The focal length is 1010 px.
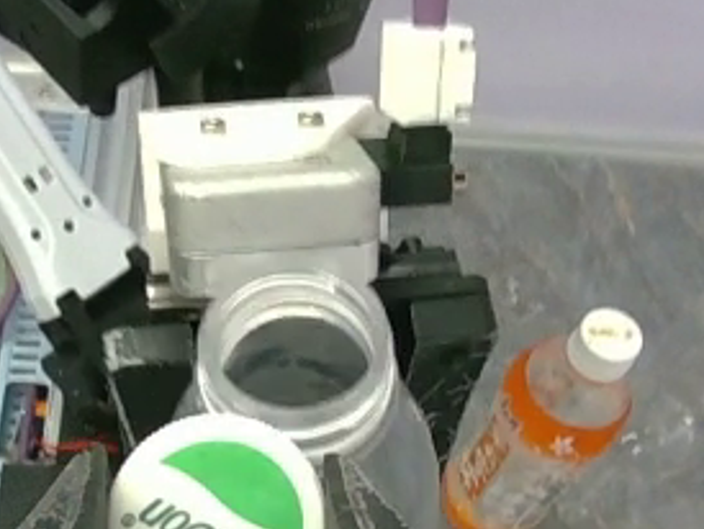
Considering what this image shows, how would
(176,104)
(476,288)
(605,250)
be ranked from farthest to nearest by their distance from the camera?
(605,250), (176,104), (476,288)

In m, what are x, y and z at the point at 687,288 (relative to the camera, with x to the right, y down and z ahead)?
(0.250, 0.020, 0.790)

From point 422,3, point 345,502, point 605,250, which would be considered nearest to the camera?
point 345,502

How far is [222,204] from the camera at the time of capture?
0.189m

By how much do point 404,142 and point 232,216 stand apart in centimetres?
3.9

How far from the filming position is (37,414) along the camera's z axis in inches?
25.49

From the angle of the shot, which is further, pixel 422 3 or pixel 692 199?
pixel 692 199

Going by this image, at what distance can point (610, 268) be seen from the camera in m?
0.790

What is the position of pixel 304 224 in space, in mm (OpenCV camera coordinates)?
(-9, -7, 193)

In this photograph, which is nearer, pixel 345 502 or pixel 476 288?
pixel 345 502

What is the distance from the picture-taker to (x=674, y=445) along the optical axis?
2.236 ft

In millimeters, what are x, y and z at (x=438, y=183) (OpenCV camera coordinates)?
(17, -16, 205)

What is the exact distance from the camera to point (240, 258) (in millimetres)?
193

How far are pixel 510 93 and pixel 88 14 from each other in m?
0.612

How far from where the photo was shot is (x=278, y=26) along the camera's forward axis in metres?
0.269

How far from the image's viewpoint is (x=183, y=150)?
199 millimetres

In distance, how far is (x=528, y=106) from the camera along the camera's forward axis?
2.968ft

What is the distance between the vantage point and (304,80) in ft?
0.957

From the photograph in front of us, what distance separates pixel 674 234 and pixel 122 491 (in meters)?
0.743

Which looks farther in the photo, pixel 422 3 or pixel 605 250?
pixel 605 250

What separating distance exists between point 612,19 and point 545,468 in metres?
0.429

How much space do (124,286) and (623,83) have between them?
1.705 feet

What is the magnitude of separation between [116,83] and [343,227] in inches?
6.55
